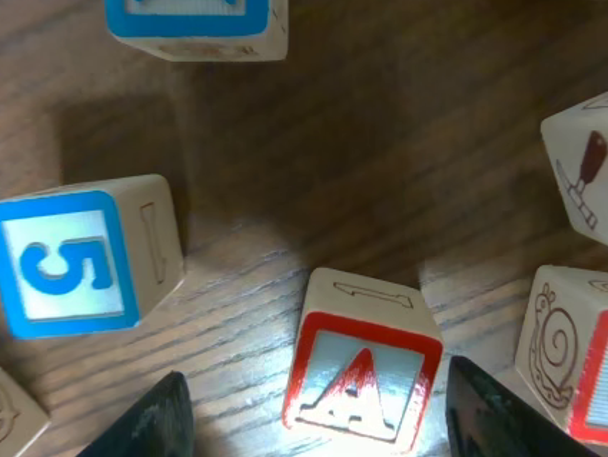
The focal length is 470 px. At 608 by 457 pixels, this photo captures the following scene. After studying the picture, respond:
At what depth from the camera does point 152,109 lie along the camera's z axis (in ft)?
0.391

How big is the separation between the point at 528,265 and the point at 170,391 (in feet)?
0.303

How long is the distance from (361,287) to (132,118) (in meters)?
0.072

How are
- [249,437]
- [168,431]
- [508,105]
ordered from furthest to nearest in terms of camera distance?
[249,437], [508,105], [168,431]

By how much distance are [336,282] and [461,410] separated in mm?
41

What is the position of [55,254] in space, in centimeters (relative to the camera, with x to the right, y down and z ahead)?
(-5.1, 0.5, 9.6)

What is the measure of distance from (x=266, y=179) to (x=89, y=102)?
5.0cm

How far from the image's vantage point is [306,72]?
115mm

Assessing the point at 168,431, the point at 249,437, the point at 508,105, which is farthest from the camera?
the point at 249,437

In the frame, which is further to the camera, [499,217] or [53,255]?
[499,217]

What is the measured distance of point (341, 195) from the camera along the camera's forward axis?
0.120 m

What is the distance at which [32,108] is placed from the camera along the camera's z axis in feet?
0.398

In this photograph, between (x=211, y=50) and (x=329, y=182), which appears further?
(x=329, y=182)

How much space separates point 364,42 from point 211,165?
0.049m

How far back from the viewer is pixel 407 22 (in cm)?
11.1

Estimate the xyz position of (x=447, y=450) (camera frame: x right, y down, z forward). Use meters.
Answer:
(0.041, 0.064, 0.132)

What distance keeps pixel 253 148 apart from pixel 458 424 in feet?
0.258

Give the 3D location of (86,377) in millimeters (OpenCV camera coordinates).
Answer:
(-64, 44, 136)

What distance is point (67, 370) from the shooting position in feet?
0.446

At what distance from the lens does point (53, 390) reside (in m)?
0.138

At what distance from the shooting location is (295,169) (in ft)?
0.392

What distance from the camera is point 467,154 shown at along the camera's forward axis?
0.116 m
